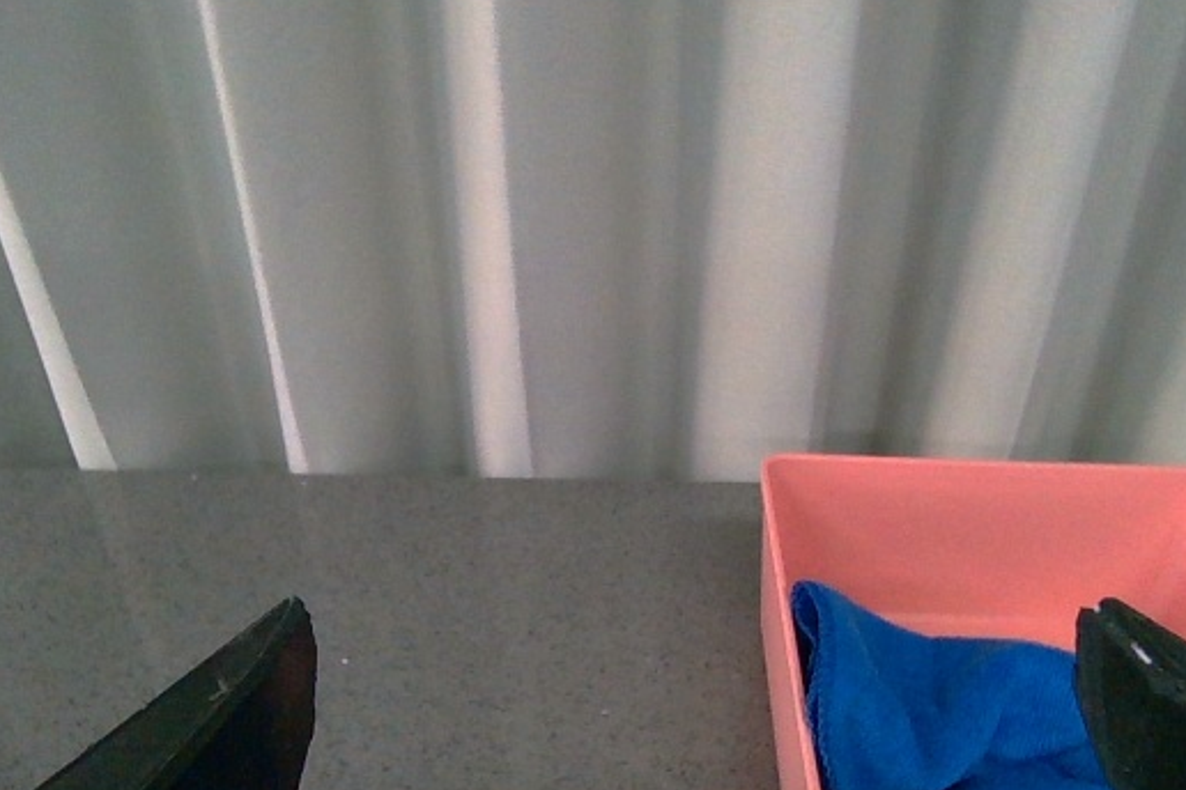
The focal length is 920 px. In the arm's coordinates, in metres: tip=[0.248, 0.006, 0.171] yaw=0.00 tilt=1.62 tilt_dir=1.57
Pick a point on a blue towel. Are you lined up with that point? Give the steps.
Blue towel: pixel (948, 777)
Spot straight below the gripper: below the picture
Gap right in the picture ≈ 0.121 m
Gap up in the picture ≈ 0.171 m
Picture right, in the arm's axes = (cos(yaw), sin(yaw)) = (cos(0.00), sin(0.00)) = (1.000, 0.000)
Picture up, in the arm's axes = (-sin(yaw), cos(yaw)) = (0.000, 1.000)
Move = gap right × picture right + gap up × picture up = 0.121 × (1.000, 0.000) + 0.171 × (0.000, 1.000) = (0.121, 0.171) m
Target = tip + move = (0.248, 0.006) + (0.121, 0.171) = (0.369, 0.177) m
Distance to move = √(0.121² + 0.171²) = 0.209 m
Lined up (within 0.02 m)? 0.209 ≥ 0.02, so no
